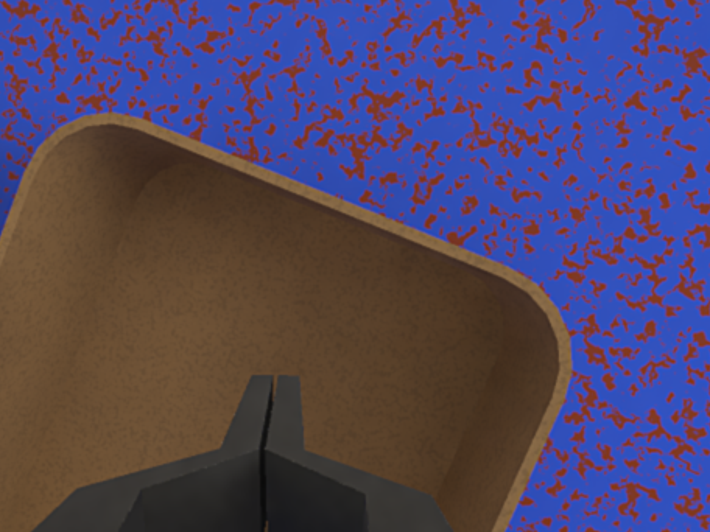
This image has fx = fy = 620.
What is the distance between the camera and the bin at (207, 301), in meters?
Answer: Around 0.273 meters.
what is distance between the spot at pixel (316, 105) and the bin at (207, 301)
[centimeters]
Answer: Just about 9.9 centimeters.
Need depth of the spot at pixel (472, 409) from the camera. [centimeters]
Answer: It's roughly 26.8 centimeters from the lens.
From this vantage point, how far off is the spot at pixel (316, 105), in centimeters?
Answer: Roughly 27.2 centimeters.
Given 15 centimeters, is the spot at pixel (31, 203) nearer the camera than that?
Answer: no
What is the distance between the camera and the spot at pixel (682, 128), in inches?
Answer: Close to 10.5 inches.
